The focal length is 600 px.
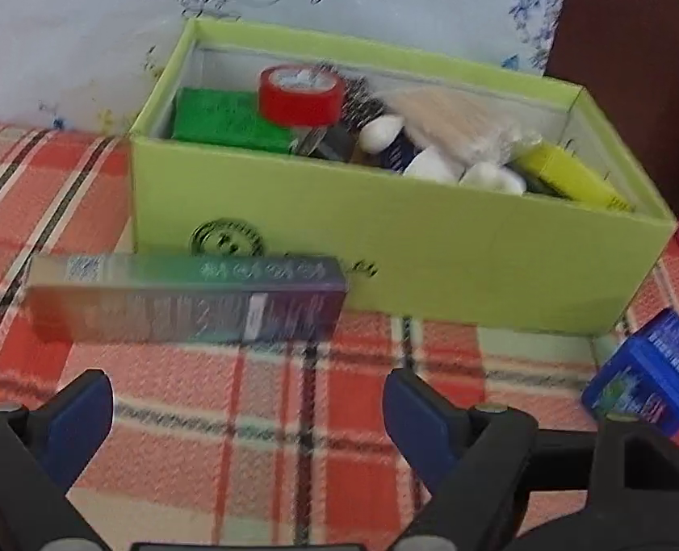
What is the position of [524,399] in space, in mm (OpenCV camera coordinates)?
(98, 65, 302)

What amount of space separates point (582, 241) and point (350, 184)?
124 millimetres

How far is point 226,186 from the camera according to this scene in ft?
0.855

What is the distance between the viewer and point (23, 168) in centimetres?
35.0

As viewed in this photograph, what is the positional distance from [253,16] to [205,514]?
0.983 feet

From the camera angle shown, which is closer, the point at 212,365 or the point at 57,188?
the point at 212,365

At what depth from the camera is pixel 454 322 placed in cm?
33.0

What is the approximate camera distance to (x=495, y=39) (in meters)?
0.378

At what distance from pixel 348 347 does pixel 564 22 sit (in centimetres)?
27.1

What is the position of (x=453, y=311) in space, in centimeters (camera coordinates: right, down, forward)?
(6.2, 2.0, 32.4)

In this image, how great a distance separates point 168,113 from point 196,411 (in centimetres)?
15.3

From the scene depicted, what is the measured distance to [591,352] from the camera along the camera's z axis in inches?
13.33

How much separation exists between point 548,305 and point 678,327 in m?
0.077

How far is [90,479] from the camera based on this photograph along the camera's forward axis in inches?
8.61

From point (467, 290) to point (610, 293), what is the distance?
3.41 inches

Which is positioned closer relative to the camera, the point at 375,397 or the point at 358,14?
the point at 375,397

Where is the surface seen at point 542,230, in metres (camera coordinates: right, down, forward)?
(0.099, -0.021, 0.281)

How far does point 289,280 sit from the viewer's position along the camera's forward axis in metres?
0.272

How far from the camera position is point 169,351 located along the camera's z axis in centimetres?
27.5

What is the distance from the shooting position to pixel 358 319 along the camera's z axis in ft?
1.043

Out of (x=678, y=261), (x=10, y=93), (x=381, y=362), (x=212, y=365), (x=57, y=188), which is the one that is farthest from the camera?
(x=678, y=261)

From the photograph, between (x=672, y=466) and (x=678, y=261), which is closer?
(x=672, y=466)

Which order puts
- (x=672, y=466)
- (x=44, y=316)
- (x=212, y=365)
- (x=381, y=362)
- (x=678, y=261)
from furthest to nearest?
(x=678, y=261) → (x=381, y=362) → (x=212, y=365) → (x=44, y=316) → (x=672, y=466)
